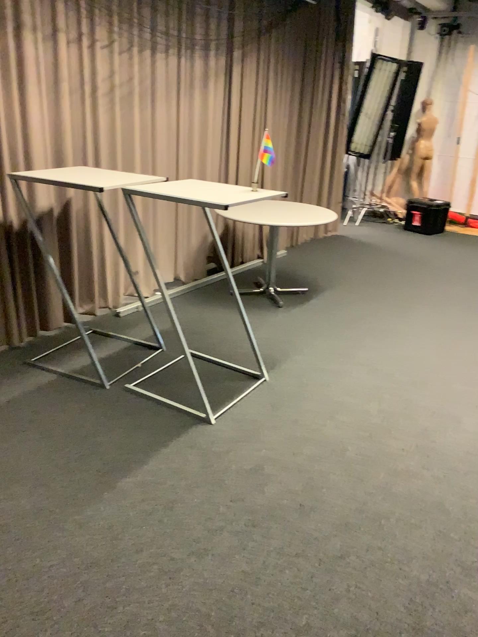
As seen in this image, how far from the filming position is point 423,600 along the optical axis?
5.75 feet

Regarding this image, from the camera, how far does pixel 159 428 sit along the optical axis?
102 inches

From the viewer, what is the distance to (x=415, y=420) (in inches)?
110

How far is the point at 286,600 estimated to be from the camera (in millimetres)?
1724

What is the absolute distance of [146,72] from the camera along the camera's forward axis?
12.3 ft

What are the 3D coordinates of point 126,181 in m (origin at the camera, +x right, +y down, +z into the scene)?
(-0.53, -0.62, 2.51)

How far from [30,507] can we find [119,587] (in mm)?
536

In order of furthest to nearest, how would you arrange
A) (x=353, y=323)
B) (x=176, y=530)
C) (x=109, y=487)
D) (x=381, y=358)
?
(x=353, y=323) > (x=381, y=358) > (x=109, y=487) > (x=176, y=530)

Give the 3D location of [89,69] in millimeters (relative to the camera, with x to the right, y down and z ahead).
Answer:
(-933, -1521, 3330)

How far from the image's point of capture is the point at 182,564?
182 centimetres

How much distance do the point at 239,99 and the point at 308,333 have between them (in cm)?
225

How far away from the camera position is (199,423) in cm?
265

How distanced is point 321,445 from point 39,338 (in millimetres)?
1933

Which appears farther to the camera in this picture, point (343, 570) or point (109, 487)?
point (109, 487)

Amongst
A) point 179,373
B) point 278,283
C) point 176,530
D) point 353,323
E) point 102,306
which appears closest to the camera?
point 176,530

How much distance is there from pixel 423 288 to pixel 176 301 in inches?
91.8

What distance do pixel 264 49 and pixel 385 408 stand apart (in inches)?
137

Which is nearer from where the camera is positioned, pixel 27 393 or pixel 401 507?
pixel 401 507

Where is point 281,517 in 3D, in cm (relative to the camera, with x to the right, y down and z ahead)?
(17, 80, 207)

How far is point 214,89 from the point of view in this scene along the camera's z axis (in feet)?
14.4

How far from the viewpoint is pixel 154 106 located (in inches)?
153

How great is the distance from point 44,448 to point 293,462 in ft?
3.70

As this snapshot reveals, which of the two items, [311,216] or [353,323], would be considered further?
[353,323]
